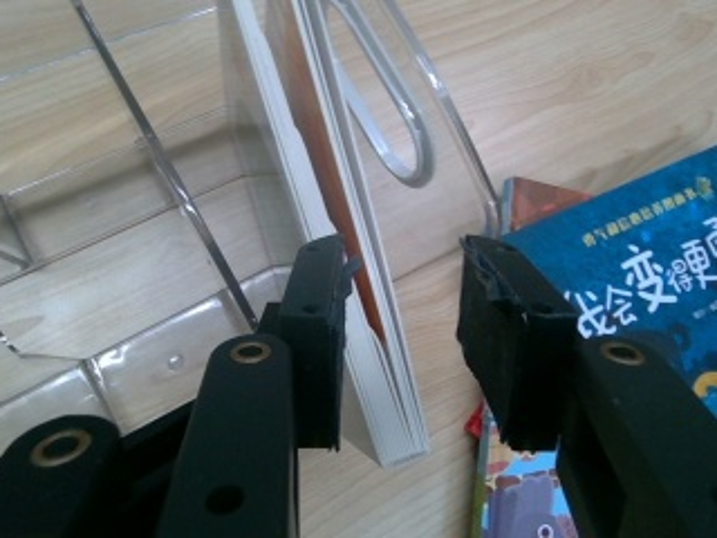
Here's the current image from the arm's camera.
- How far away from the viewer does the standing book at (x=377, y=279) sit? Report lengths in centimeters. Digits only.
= 12.3
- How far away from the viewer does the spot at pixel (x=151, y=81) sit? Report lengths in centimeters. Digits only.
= 28.1
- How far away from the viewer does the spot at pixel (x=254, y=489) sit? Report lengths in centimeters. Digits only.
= 5.0
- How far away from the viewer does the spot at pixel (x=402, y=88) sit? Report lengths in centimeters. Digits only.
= 16.1
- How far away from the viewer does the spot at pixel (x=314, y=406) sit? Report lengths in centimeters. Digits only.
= 8.2
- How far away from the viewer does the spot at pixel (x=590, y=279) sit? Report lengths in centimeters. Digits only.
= 28.3
